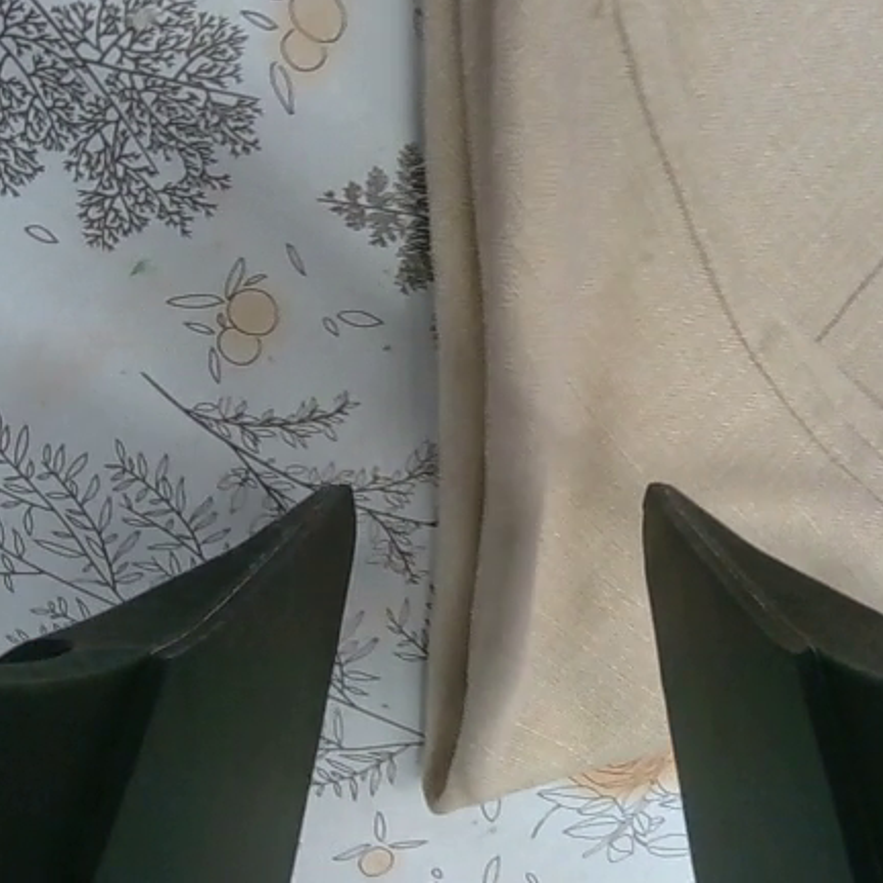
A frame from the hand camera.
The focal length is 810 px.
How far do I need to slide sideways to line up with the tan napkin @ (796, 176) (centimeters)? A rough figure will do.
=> Right: 7 cm
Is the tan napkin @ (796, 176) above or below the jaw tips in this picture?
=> Above
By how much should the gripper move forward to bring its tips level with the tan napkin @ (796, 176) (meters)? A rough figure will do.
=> 0.08 m
